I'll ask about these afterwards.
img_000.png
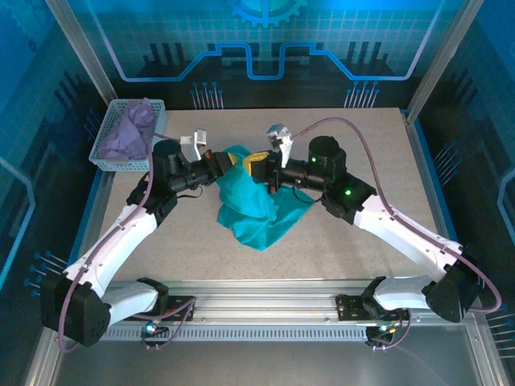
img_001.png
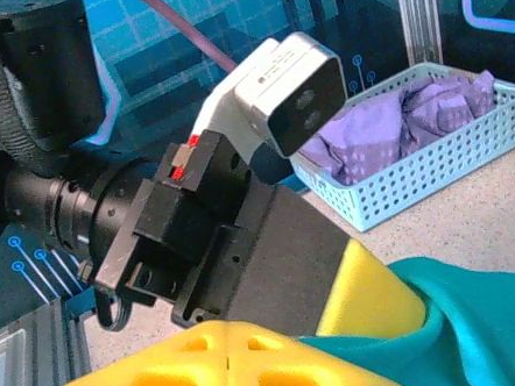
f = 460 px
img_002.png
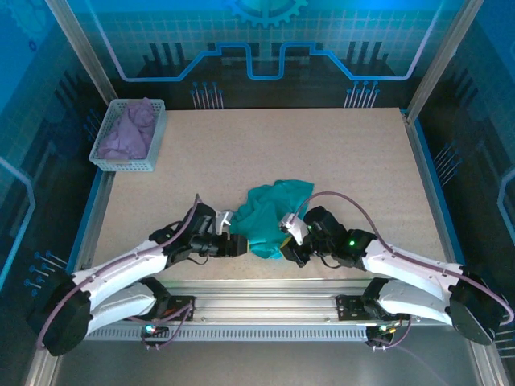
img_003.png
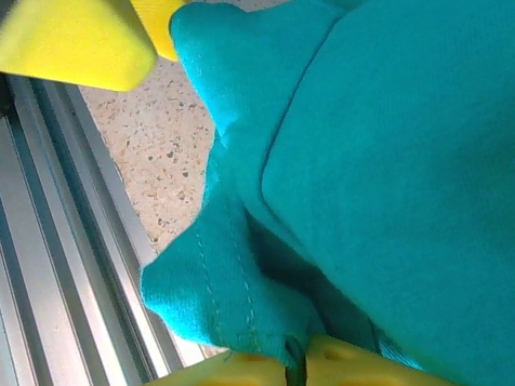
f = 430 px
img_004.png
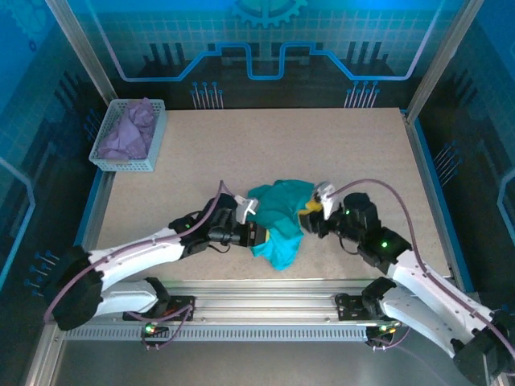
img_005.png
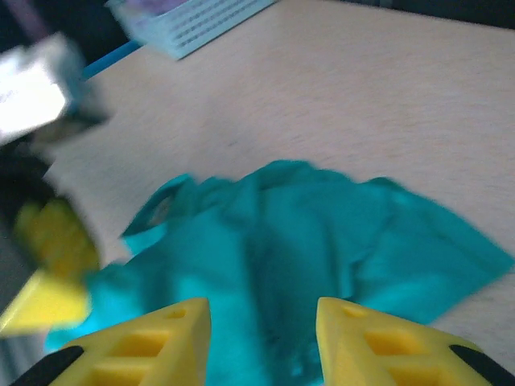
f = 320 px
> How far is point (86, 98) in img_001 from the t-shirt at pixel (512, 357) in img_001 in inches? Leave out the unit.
7.4
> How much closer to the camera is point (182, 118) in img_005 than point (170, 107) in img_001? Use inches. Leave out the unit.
7.5
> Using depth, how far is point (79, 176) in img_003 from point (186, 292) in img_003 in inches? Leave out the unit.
7.8
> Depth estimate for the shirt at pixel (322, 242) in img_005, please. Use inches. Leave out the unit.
10.3
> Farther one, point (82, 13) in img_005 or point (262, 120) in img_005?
point (82, 13) in img_005
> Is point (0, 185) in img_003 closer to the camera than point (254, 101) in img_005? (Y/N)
Y
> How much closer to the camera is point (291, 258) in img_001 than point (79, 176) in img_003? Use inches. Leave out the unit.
3.9
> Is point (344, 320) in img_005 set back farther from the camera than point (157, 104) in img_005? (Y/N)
N
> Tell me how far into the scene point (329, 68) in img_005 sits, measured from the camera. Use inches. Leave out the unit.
19.0
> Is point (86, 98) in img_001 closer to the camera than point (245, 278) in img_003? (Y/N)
N
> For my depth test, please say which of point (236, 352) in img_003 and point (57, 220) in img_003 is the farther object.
point (57, 220) in img_003
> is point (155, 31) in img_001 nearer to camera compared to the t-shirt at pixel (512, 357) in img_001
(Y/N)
N
